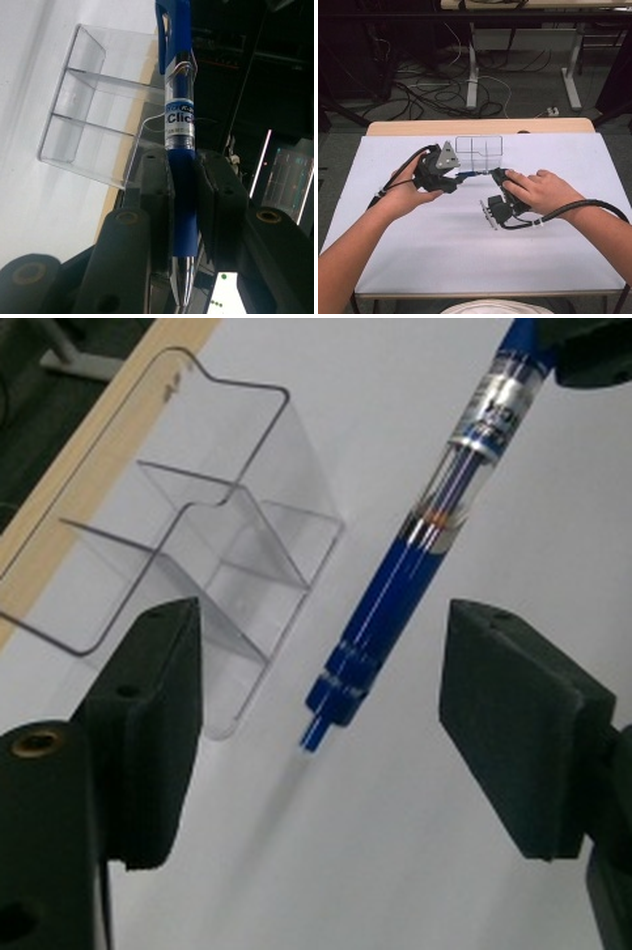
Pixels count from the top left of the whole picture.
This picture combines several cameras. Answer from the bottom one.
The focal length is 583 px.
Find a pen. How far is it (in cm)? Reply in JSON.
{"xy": [414, 546], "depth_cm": 12.5}
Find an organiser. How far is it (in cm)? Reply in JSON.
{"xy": [185, 530], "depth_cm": 20.0}
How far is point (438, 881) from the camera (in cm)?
21.5
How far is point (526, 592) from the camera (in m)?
0.249
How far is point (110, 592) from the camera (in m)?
0.235
